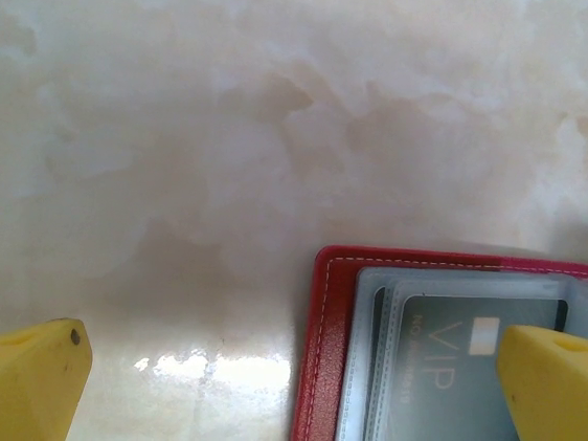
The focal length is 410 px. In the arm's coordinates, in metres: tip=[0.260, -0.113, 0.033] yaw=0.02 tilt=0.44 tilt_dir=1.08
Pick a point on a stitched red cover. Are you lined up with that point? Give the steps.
Stitched red cover: at (340, 263)
Spot straight below the gripper: (275, 309)
Gap right in the picture ≈ 0.018 m
Gap up in the picture ≈ 0.014 m
Picture right, in the arm's axes = (cos(yaw), sin(yaw)) = (cos(0.02), sin(0.02)) = (1.000, 0.020)
Picture up, in the arm's axes = (-sin(yaw), cos(yaw)) = (-0.020, 1.000)
Move = gap right × picture right + gap up × picture up = 0.018 × (1.000, 0.020) + 0.014 × (-0.020, 1.000) = (0.018, 0.014) m
New position = tip + move = (0.260, -0.113) + (0.018, 0.014) = (0.278, -0.099) m
Distance to move = √(0.018² + 0.014²) = 0.023 m
Lined up (within 0.02 m)? 0.023 ≥ 0.02, so no
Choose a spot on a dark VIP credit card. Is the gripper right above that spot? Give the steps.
Dark VIP credit card: at (447, 396)
Spot straight below the gripper: (275, 309)
Gap right in the picture ≈ 0.050 m
Gap up in the picture ≈ -0.028 m
Picture right, in the arm's axes = (cos(yaw), sin(yaw)) = (cos(0.02), sin(0.02)) = (1.000, 0.020)
Picture up, in the arm's axes = (-sin(yaw), cos(yaw)) = (-0.020, 1.000)
Move = gap right × picture right + gap up × picture up = 0.050 × (1.000, 0.020) + (-0.028) × (-0.020, 1.000) = (0.051, -0.027) m
New position = tip + move = (0.260, -0.113) + (0.051, -0.027) = (0.311, -0.140) m
Distance to move = √(0.051² + (-0.027)²) = 0.058 m
Lined up (within 0.02 m)? 0.058 ≥ 0.02, so no
